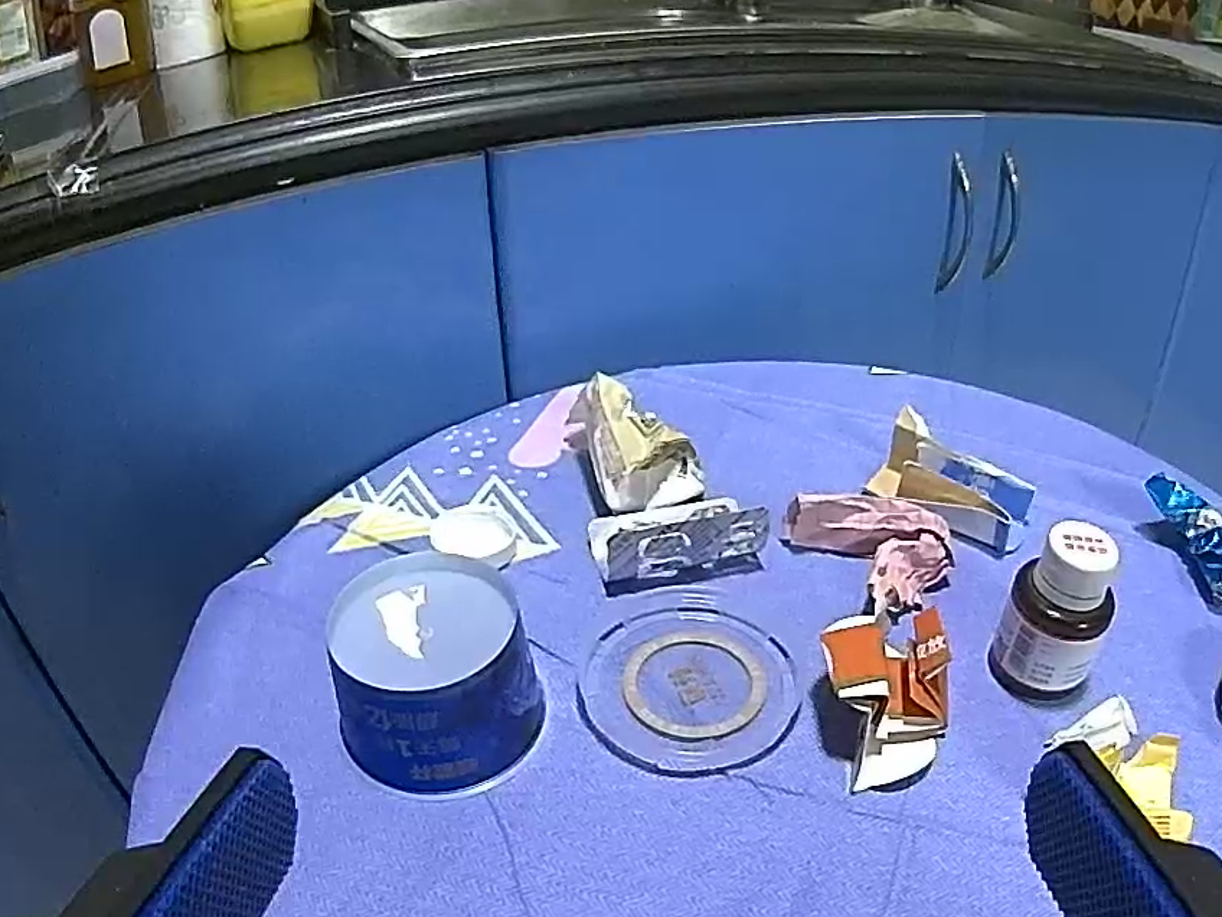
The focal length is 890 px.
the blue tin width, estimated (inches): 2.7
the blue tin camera range (inches): 11.5
the small white lid at (1081, 557) depth (from camera) (inches): 12.1
